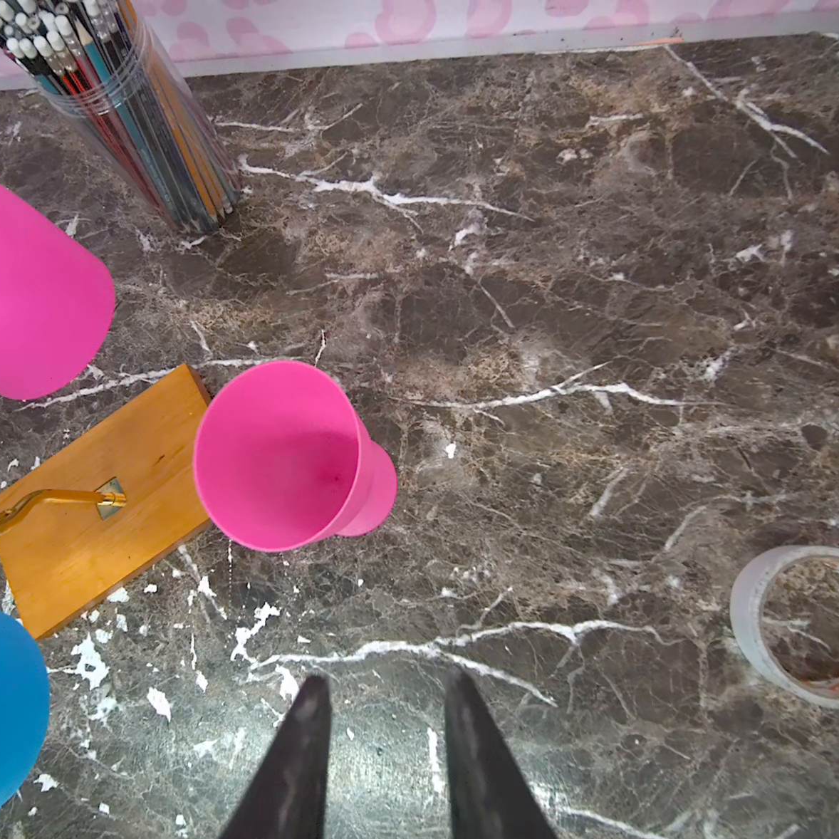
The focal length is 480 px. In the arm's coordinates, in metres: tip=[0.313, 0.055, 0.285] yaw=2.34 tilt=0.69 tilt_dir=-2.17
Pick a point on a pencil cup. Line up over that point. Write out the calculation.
Pencil cup: pixel (124, 99)
Where the gripper would land: (440, 580)
Gap right in the image ≈ -0.192 m
Gap up in the image ≈ 0.299 m
Image right, in the arm's axes = (cos(yaw), sin(yaw)) = (cos(2.34), sin(2.34)) = (-0.696, 0.718)
Image up, in the arm's axes = (-sin(yaw), cos(yaw)) = (-0.718, -0.696)
Move = gap right · image right + gap up · image up = -0.192 · (-0.696, 0.718) + 0.299 · (-0.718, -0.696) = (-0.081, -0.346) m
New position = tip + move = (0.313, 0.055) + (-0.081, -0.346) = (0.232, -0.291) m
Length of the move = √((-0.081)² + (-0.346)²) = 0.355 m
Lined up to begin with (within 0.02 m)? 0.355 ≥ 0.02, so no
